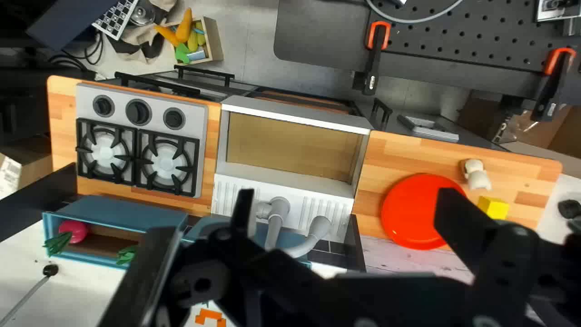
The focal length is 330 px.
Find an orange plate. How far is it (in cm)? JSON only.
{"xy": [408, 209], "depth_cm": 74.7}
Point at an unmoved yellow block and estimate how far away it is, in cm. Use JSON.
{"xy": [493, 205], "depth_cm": 70.7}
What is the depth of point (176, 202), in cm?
81.6
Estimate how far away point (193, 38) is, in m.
1.200
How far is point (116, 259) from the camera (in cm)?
75.5
